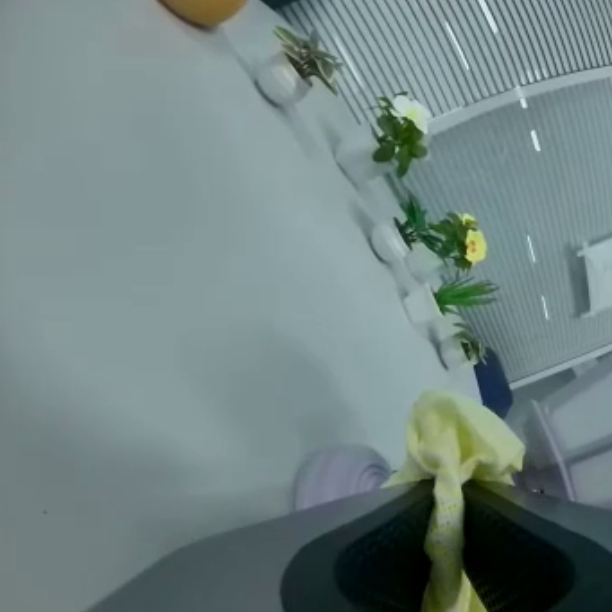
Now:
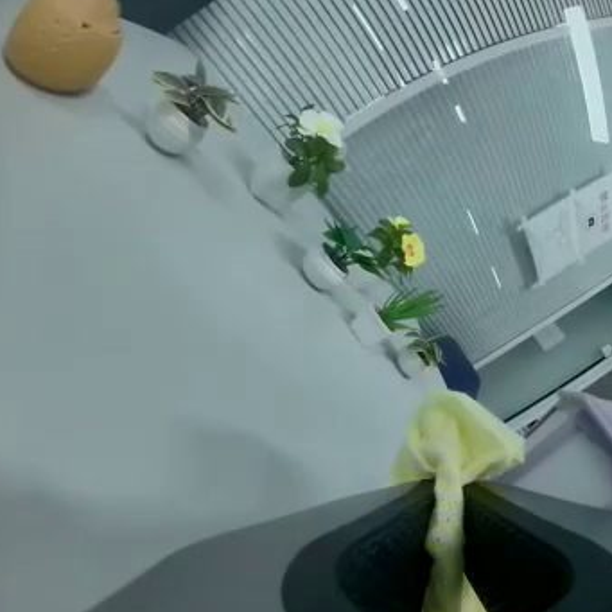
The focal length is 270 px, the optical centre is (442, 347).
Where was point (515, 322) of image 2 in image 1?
[559, 349]
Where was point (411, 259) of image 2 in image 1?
[472, 254]
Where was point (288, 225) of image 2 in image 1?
[362, 198]
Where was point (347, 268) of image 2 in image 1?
[411, 245]
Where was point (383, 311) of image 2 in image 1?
[437, 293]
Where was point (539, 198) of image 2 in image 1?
[603, 227]
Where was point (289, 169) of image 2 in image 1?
[375, 145]
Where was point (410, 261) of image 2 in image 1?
[470, 256]
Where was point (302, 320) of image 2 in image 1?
[361, 278]
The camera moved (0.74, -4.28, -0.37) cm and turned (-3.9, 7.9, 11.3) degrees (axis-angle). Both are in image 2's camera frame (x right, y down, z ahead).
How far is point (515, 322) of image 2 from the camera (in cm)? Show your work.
Same point in image 1: (559, 349)
Lens distortion: small
Without the rotation = (559, 349) rotated by (3.9, -7.9, -11.3) degrees = (514, 313)
Disparity in y = 313 − 322 = -9 px, too small to triangulate
Depth ≈ 128.0 cm
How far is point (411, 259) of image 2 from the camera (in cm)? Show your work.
Same point in image 1: (472, 254)
Lens distortion: small
Without the rotation = (472, 254) rotated by (3.9, -7.9, -11.3) degrees = (414, 233)
Disparity in y = 233 − 259 = -26 px
Pixels from centre = 233 − 347 = -114 px
Depth = (focal length × move down − pixels from centre × move ahead) ÷ disparity = (270 × (-4.28) − (-114) × (-0.37)) ÷ (-26) = (-1155.6 − 42.18) ÷ (-26) = -1197.78 ÷ (-26) = 46.1 cm
